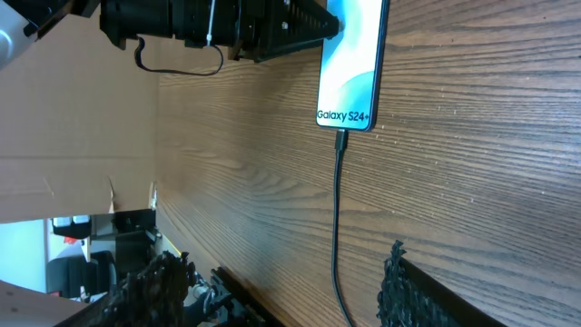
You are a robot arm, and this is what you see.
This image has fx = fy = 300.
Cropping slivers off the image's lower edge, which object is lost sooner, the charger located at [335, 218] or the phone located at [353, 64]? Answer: the charger
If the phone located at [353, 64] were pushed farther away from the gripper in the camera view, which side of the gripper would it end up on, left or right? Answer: right
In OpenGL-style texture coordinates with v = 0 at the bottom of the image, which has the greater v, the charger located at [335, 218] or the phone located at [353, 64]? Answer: the phone
